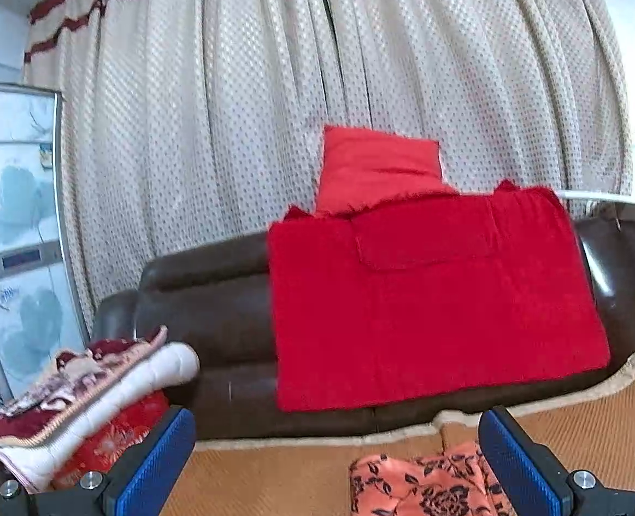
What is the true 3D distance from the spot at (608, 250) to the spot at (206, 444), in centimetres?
Around 133.1 centimetres.
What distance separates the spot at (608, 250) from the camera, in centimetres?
Looks like 79.6 centimetres.
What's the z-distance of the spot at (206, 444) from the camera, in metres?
Maybe 0.697 metres.
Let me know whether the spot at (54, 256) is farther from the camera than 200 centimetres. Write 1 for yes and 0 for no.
0
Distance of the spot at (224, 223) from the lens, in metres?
Looks like 1.122 metres.
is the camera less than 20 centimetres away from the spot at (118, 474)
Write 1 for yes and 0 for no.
1
